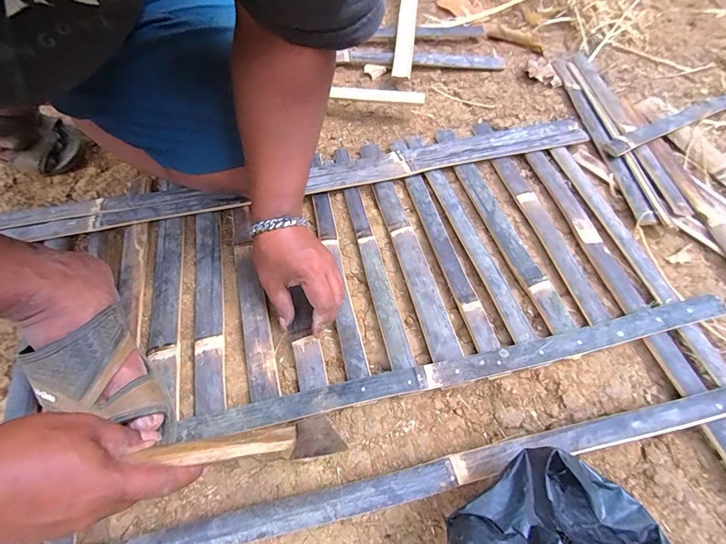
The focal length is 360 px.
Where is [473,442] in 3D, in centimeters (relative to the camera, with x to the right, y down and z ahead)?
(12.0, 18.6, 38.9)

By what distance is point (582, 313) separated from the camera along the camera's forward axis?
1.440 ft

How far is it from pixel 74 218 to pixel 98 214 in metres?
0.033

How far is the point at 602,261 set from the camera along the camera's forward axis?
0.478 metres

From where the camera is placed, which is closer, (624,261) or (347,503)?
(347,503)

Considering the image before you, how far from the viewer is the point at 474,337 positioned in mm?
427

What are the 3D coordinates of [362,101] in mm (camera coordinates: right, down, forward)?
(-2, -307, 655)

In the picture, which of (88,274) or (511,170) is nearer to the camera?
(88,274)

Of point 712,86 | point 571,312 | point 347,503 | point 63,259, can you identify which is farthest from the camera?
point 712,86

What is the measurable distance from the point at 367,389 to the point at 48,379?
1.022ft

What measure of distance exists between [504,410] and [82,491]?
0.378 meters

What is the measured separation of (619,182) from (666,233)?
97mm

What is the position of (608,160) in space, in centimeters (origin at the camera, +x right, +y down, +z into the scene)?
(38.3, -17.4, 56.4)

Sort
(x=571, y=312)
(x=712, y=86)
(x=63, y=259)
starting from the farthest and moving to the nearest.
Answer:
(x=712, y=86), (x=571, y=312), (x=63, y=259)

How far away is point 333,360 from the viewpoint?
424mm

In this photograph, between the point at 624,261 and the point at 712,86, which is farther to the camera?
the point at 712,86

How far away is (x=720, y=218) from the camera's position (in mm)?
504

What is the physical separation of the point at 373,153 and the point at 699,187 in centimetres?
48.8

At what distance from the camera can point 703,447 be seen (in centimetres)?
38.0

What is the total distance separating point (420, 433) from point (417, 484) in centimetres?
6.0

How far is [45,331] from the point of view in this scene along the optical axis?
344 millimetres

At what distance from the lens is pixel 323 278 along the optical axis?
1.283ft

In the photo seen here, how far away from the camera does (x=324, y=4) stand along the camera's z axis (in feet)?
0.868
